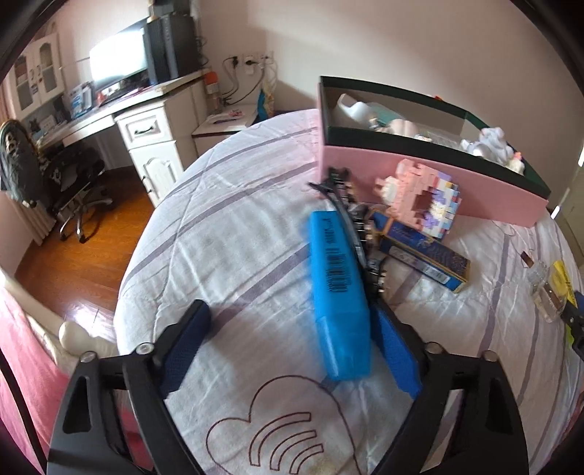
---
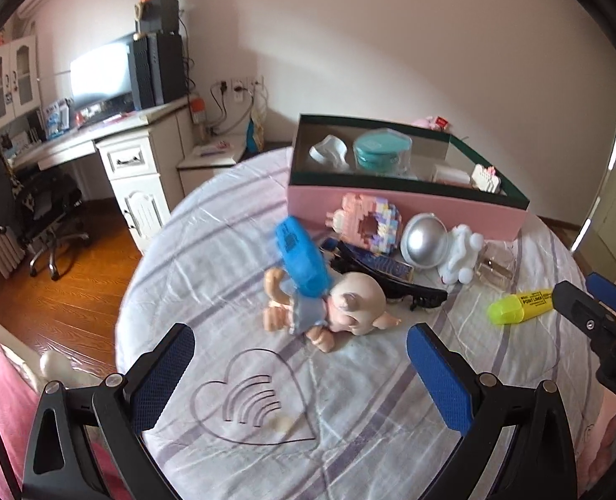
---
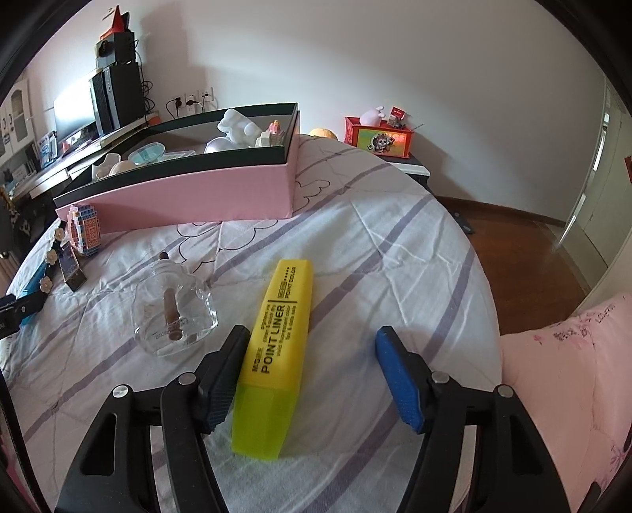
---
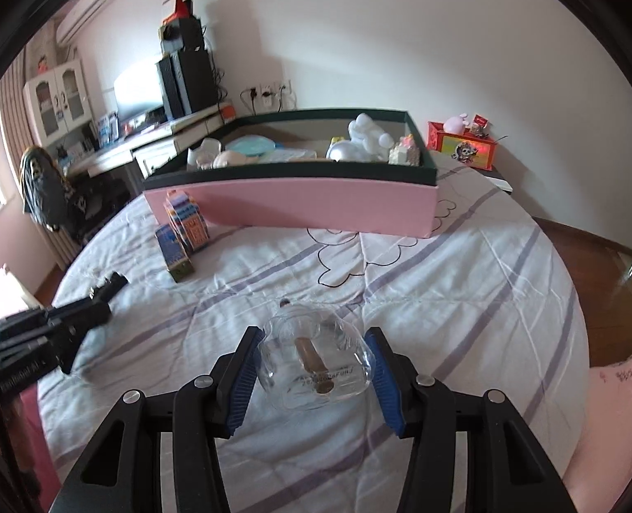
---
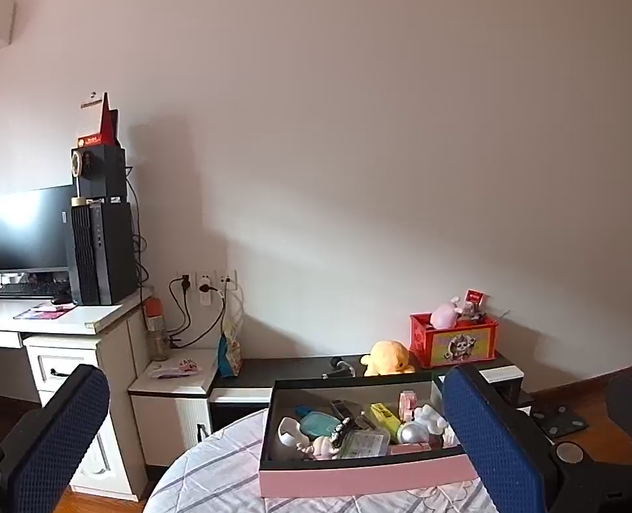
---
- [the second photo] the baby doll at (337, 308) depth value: 14.3 cm.
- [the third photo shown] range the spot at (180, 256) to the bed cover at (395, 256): 14.9 cm.
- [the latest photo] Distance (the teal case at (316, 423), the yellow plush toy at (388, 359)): 90.5 cm.
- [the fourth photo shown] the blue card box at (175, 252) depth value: 18.2 cm.
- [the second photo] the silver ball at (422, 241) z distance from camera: 19.1 cm.
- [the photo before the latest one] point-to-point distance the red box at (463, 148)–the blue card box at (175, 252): 124.6 cm.
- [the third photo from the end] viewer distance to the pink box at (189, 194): 16.6 cm.
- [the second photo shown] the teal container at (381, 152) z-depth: 24.3 cm.
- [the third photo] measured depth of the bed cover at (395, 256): 15.3 cm.
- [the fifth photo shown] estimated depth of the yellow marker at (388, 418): 58.9 cm.
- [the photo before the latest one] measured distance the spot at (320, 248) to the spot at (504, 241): 15.8 cm.
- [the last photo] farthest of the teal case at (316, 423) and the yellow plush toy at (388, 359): The yellow plush toy.
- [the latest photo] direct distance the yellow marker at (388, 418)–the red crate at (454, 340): 101.0 cm.
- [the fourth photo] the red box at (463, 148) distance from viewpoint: 97.5 cm.
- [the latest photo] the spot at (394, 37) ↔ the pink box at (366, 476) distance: 170.2 cm.
